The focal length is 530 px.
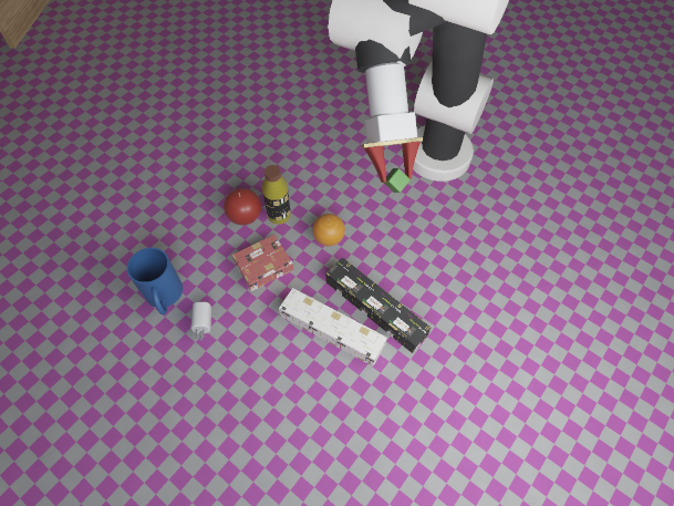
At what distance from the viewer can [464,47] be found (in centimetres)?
79.8

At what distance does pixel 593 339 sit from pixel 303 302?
530mm

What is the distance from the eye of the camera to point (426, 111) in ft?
3.341

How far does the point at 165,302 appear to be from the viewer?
0.965 m

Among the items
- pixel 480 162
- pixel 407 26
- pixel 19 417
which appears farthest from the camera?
pixel 480 162

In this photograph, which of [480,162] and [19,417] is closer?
[19,417]

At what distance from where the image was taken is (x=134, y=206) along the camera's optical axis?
110.6cm

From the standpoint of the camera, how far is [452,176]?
1.130 metres

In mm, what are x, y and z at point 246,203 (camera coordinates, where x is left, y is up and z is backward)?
(176, 96, -1031)

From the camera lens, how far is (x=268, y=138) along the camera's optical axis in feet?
3.948

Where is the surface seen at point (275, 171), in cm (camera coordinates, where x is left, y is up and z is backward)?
(11.4, 15.1, -97.8)

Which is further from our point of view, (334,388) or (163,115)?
(163,115)

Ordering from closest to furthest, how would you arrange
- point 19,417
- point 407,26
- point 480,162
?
point 407,26
point 19,417
point 480,162

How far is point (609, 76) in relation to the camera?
131.3cm

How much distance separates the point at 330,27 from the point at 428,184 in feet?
1.460

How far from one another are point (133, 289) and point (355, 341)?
0.436m

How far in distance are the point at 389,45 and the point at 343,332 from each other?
469 millimetres

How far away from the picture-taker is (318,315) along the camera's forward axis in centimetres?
94.1

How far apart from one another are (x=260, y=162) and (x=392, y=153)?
29.2 cm

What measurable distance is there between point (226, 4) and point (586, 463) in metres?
1.373

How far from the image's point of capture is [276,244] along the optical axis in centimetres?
102.6

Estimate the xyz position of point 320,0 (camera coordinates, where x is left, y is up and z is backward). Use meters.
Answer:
(0.046, 0.693, -1.465)

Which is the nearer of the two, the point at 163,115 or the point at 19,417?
the point at 19,417
